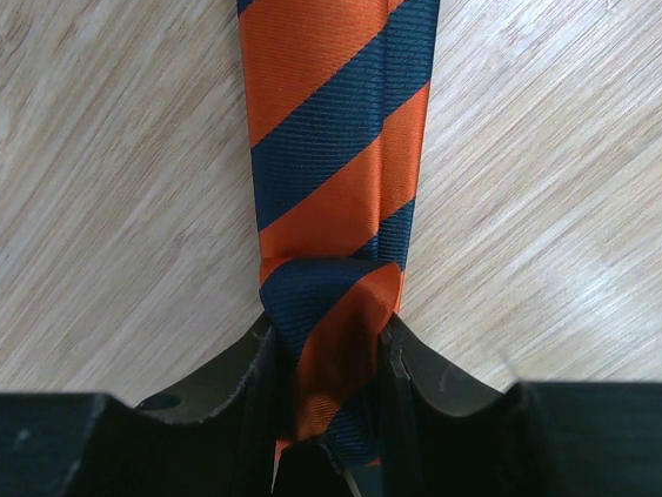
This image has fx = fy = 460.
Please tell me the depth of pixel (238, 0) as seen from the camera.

About 10.3 centimeters.

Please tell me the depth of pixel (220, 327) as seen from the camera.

About 15.8 centimeters.

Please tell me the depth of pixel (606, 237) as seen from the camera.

About 14.6 centimeters.

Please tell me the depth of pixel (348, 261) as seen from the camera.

About 12.2 centimeters.

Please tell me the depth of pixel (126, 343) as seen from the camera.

About 15.9 centimeters.

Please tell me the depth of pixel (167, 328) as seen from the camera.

About 15.7 centimeters.

